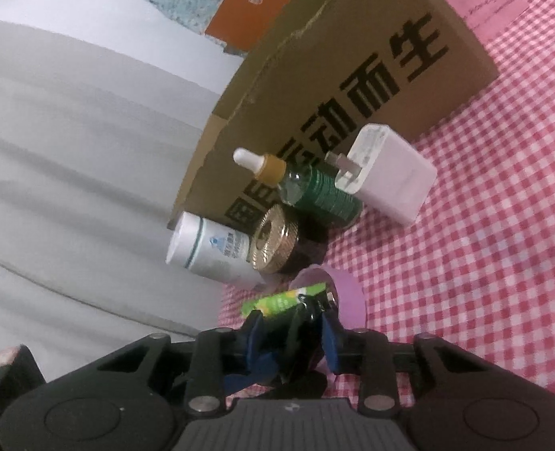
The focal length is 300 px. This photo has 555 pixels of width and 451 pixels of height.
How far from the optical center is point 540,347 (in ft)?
0.277

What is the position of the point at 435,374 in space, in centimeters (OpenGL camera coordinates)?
(3.9, -3.6, -6.1)

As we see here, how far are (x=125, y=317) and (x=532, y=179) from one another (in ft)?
4.097

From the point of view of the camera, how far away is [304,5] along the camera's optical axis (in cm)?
31.2

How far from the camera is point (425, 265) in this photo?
0.539ft

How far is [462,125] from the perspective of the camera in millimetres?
176

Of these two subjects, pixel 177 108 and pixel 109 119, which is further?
pixel 177 108

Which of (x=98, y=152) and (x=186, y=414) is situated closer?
(x=186, y=414)

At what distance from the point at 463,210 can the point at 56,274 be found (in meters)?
1.306

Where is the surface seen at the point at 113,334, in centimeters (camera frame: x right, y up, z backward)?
(-64.6, -40.8, -100.6)

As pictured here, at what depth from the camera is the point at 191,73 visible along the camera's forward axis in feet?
4.486

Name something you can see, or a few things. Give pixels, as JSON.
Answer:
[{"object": "purple tape ring", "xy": [347, 293]}]

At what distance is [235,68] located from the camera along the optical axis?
5.233 ft

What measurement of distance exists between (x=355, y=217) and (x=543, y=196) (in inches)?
5.84

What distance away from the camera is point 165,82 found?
4.471 feet

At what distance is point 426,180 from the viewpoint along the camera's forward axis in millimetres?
177

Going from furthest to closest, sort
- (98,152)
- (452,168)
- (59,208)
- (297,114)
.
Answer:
(98,152), (59,208), (297,114), (452,168)

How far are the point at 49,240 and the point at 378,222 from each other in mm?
1296
